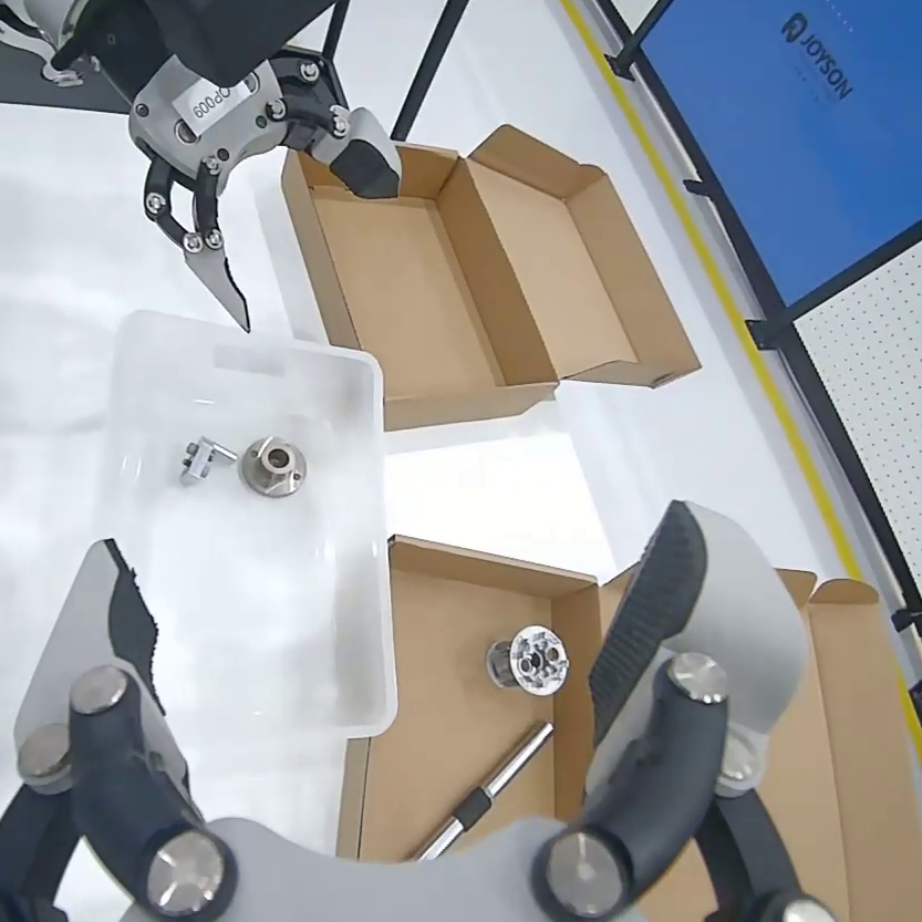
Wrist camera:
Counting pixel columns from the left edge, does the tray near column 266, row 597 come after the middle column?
no
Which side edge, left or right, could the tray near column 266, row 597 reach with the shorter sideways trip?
left
